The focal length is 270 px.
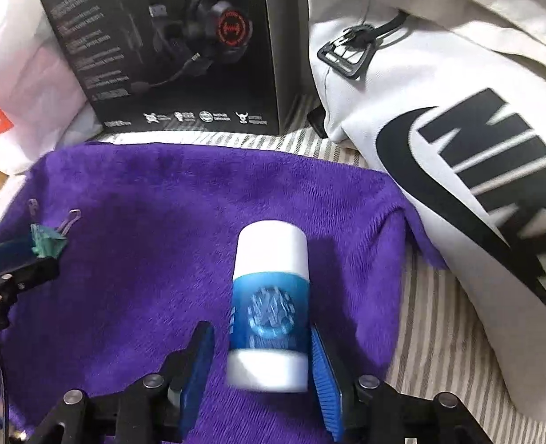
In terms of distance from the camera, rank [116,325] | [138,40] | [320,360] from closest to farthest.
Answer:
[320,360] < [116,325] < [138,40]

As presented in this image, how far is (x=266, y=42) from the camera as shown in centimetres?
15.9

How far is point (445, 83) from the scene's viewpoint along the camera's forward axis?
9.1 centimetres

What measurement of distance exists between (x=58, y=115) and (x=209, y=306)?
277 mm

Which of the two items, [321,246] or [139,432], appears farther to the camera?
[321,246]

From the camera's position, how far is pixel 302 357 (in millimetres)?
96

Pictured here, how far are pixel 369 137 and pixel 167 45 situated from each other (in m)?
0.164

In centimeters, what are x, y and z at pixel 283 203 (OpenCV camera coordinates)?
(0.6, -1.1, 16.4)

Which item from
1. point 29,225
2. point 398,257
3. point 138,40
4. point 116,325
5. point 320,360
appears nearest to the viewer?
point 320,360

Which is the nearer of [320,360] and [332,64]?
[320,360]

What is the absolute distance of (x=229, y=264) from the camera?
0.155 metres

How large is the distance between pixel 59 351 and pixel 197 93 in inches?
8.83

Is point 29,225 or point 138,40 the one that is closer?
point 138,40

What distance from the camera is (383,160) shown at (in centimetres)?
13.8

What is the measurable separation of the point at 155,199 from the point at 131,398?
0.154 meters

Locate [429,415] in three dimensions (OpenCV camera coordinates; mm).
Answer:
(50, 58, 59)

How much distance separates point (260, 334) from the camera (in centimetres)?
9.9

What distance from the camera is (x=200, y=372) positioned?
3.25 inches

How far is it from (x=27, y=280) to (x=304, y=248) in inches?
7.20

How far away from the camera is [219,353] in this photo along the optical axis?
126mm

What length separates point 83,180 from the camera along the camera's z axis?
8.11 inches

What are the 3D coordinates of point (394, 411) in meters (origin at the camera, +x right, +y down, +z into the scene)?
(0.035, 0.051, 0.057)

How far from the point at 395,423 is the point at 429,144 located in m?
0.109
